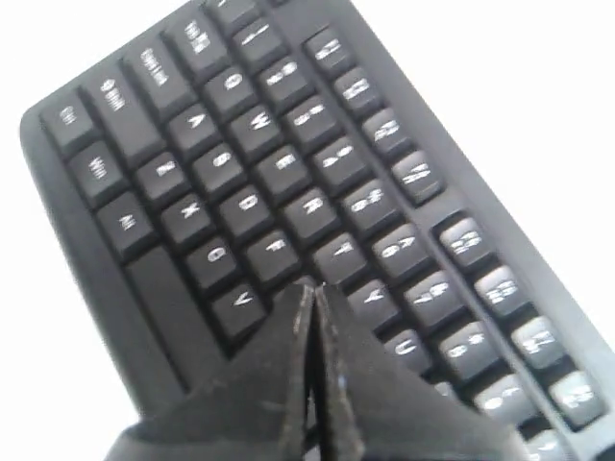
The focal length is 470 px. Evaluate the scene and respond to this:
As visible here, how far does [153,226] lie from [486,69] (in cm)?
13.9

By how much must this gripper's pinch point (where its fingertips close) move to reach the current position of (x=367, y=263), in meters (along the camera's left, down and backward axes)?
(-0.019, -0.016, -0.040)

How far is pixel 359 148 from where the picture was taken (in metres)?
0.17

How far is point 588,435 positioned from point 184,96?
17.4cm

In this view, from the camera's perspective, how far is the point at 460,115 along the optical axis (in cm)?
18.1

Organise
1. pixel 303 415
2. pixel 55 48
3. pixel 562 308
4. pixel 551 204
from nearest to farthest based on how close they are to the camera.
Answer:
pixel 303 415 < pixel 562 308 < pixel 551 204 < pixel 55 48

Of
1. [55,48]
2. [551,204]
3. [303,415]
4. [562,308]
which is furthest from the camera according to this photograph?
[55,48]

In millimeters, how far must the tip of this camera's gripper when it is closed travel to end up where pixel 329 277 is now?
41

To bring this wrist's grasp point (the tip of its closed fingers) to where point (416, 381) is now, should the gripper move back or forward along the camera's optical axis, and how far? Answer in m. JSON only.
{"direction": "back", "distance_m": 0.048}

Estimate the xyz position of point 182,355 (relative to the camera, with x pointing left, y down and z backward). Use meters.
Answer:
(0.042, 0.049, -0.161)

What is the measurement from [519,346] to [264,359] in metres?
0.10

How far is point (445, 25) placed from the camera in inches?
7.39

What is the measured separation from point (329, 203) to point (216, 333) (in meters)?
0.06

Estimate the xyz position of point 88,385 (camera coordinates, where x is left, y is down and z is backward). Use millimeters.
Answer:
(79, 63, -173)

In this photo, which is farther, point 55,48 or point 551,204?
point 55,48

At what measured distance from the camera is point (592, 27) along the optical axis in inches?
7.21

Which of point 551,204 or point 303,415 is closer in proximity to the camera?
point 303,415

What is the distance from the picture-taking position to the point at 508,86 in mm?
182

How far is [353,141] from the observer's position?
0.17 metres

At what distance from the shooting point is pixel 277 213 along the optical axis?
16.7 cm

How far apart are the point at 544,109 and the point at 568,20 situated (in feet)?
0.12

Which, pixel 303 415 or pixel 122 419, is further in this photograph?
pixel 122 419

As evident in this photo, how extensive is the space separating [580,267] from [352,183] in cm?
8.6

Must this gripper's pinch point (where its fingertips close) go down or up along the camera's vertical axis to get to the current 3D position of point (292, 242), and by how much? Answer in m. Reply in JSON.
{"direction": "up", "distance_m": 0.023}

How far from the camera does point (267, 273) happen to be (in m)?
0.16

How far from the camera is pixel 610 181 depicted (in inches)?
6.91

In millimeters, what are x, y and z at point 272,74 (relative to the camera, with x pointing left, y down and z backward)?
(12, -50, -174)
